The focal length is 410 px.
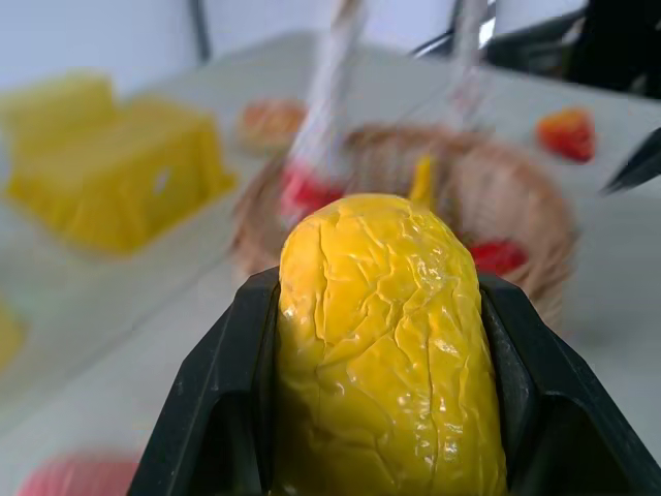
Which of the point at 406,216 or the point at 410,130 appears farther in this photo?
the point at 410,130

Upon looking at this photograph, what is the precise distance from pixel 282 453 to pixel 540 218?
0.216 meters

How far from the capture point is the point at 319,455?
0.065m

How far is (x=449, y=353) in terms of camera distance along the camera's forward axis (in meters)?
0.068

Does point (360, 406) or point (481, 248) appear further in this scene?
point (481, 248)

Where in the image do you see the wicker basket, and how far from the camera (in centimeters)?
(515, 222), 26.4 centimeters

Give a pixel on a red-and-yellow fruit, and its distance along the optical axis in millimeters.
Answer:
[567,131], 446 millimeters

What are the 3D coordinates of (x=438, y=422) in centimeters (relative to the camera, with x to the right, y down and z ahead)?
(1.7, 2.6, 6.3)

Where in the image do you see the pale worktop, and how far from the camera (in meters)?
(133,342), 0.285 meters

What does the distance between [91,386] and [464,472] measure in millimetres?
270

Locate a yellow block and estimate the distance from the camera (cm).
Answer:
(124,172), 32.5 cm

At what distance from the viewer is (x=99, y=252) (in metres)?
0.355

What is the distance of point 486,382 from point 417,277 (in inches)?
0.84

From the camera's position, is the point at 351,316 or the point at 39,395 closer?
the point at 351,316

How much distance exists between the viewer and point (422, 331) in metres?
0.069

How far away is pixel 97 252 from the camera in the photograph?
356 millimetres

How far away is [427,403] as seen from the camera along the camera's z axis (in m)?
0.063

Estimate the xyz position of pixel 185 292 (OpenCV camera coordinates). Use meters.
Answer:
(-0.114, 0.033, 0.320)

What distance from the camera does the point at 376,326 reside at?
0.226 feet

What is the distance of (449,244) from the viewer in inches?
3.27

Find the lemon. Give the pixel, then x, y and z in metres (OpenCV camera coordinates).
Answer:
[385,350], at (0.009, 0.016, 0.067)

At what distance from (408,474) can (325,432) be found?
0.046 feet

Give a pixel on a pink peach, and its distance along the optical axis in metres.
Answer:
(77, 476), 0.176 metres
